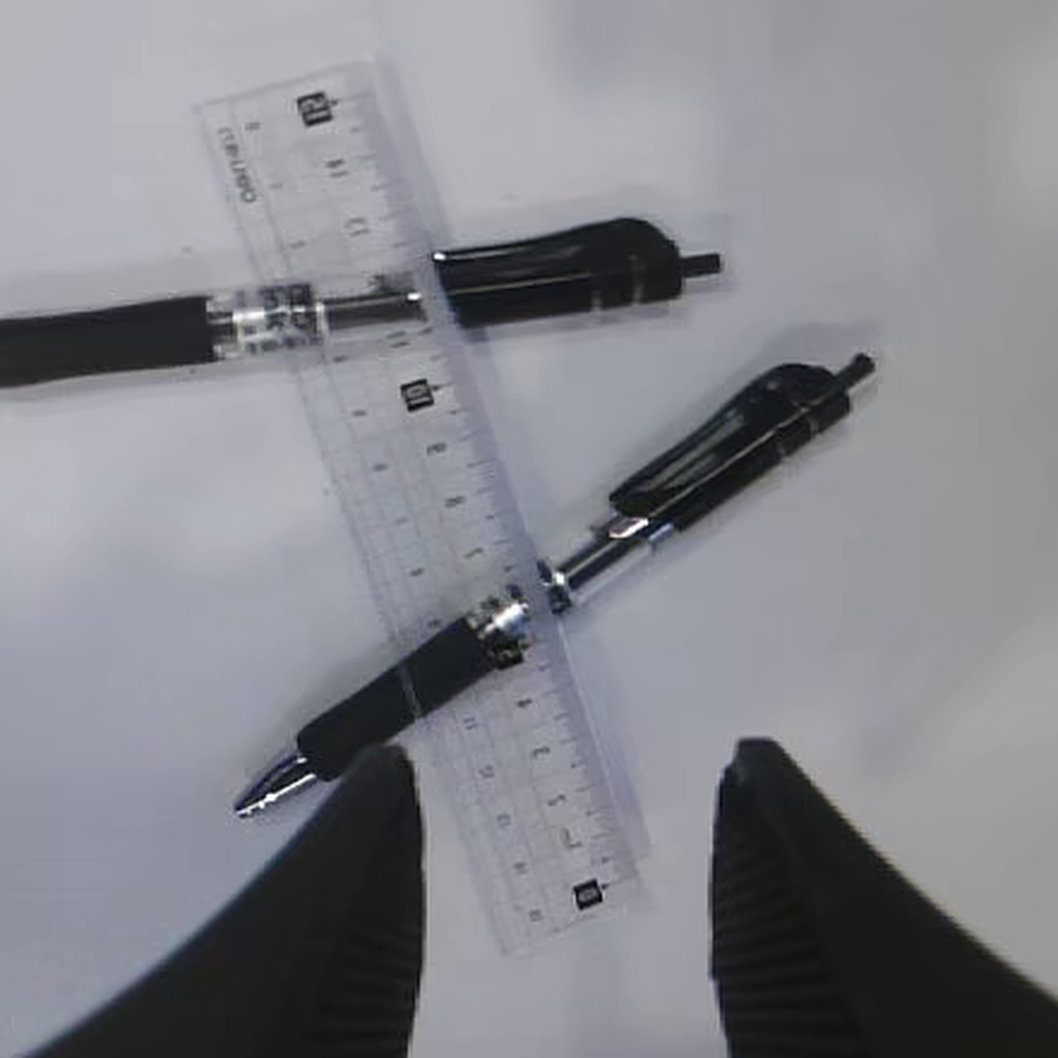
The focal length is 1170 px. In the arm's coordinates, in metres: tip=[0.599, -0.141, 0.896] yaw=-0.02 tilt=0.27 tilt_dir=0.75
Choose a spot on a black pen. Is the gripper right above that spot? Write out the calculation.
Black pen: at (792, 401)
Going straight down, the gripper lands at: (446, 537)
Offset right in the picture ≈ 0.067 m
Offset up in the picture ≈ 0.024 m
Picture right, in the arm's axes = (cos(yaw), sin(yaw)) = (cos(-0.02), sin(-0.02)) = (1.000, -0.020)
Picture up, in the arm's axes = (-sin(yaw), cos(yaw)) = (0.020, 1.000)
Move = offset right · picture right + offset up · picture up = 0.067 · (1.000, -0.020) + 0.024 · (0.020, 1.000) = (0.067, 0.023) m
Goal = tip + move = (0.599, -0.141) + (0.067, 0.023) = (0.666, -0.118) m
Length of the move = √(0.067² + 0.023²) = 0.071 m
Lined up (within 0.02 m)? 0.071 ≥ 0.02, so no
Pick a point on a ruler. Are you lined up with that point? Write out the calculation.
Ruler: at (313, 173)
Going straight down, the gripper lands at: (446, 537)
Offset right in the picture ≈ -0.021 m
Offset up in the picture ≈ 0.065 m
Picture right, in the arm's axes = (cos(yaw), sin(yaw)) = (cos(-0.02), sin(-0.02)) = (1.000, -0.020)
Picture up, in the arm's axes = (-sin(yaw), cos(yaw)) = (0.020, 1.000)
Move = offset right · picture right + offset up · picture up = -0.021 · (1.000, -0.020) + 0.065 · (0.020, 1.000) = (-0.020, 0.065) m
Goal = tip + move = (0.599, -0.141) + (-0.020, 0.065) = (0.579, -0.076) m
Length of the move = √((-0.020)² + 0.065²) = 0.068 m
Lined up (within 0.02 m)? 0.068 ≥ 0.02, so no
